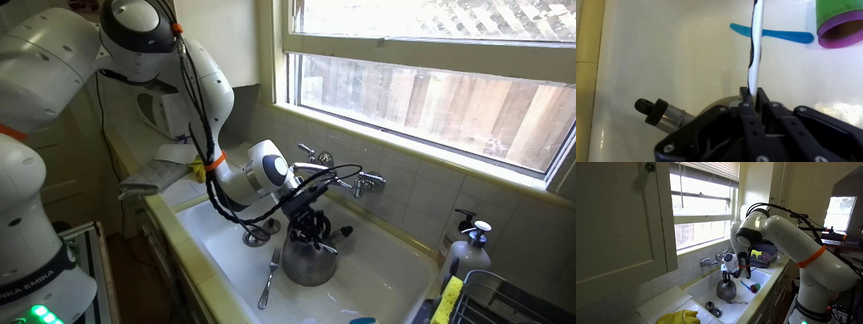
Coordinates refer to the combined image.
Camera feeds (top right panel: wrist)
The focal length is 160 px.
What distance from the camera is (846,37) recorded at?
0.297m

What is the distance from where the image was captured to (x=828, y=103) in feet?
0.956

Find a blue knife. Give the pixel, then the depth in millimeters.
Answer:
[789,36], 337 millimeters

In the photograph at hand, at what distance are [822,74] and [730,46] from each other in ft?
0.623

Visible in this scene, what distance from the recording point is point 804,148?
0.245 ft

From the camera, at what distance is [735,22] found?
377 millimetres

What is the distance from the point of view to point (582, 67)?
233 mm

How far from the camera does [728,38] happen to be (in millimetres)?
373

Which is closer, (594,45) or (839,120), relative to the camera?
(839,120)

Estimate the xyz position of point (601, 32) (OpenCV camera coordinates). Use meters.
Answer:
(-0.187, -0.077, 0.260)

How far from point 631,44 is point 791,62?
298 mm

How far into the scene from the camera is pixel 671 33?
0.387 m

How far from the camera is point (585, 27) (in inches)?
9.82

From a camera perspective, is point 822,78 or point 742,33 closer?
point 822,78

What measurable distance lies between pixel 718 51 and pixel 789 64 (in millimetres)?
153

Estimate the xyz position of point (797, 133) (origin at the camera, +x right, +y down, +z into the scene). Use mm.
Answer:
(41, 28, 88)

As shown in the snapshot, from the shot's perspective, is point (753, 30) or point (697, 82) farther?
point (697, 82)

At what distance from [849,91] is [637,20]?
401mm
